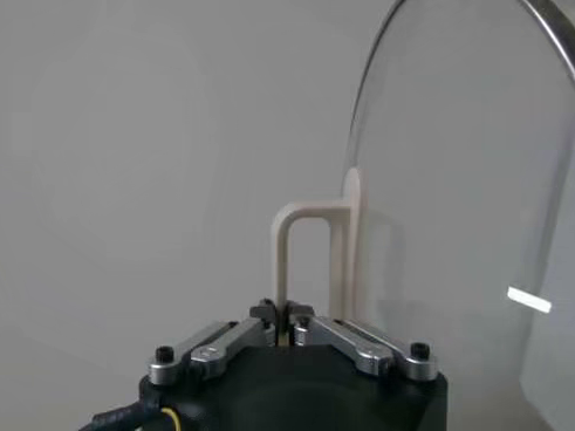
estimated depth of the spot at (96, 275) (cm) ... 54.0
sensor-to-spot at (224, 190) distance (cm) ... 51.5
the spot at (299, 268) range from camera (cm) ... 53.4
